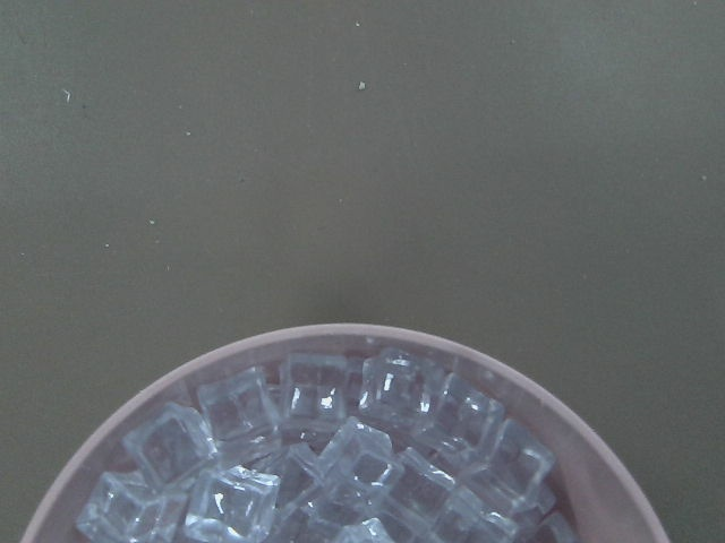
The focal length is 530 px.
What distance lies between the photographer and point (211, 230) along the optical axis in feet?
0.85

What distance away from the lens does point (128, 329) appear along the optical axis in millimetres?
254

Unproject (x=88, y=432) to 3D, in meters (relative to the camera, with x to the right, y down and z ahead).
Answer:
(-0.129, 0.075, 0.248)

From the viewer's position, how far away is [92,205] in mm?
263

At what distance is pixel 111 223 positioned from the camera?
10.31 inches

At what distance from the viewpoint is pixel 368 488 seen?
0.19 m

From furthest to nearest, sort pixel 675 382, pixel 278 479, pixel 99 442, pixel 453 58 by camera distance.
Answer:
pixel 453 58
pixel 675 382
pixel 278 479
pixel 99 442

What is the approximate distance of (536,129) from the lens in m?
0.26

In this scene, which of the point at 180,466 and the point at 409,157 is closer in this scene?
the point at 180,466

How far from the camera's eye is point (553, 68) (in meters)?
0.27

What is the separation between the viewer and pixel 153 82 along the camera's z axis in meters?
0.27

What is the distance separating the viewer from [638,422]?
0.24 m

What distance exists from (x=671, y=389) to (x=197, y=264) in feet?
0.76

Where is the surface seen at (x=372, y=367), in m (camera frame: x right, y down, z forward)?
(0.003, 0.031, 0.178)

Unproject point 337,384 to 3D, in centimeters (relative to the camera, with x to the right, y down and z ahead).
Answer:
(-0.9, 3.8, 18.1)

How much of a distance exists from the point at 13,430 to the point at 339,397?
0.17 m

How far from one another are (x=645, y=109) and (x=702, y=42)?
0.05 meters

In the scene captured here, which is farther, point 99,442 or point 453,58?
point 453,58

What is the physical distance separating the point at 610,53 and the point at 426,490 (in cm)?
22.9

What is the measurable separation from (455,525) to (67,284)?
209 millimetres

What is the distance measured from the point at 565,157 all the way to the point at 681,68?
0.251ft

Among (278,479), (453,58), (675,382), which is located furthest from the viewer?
(453,58)

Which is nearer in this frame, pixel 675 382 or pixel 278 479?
pixel 278 479
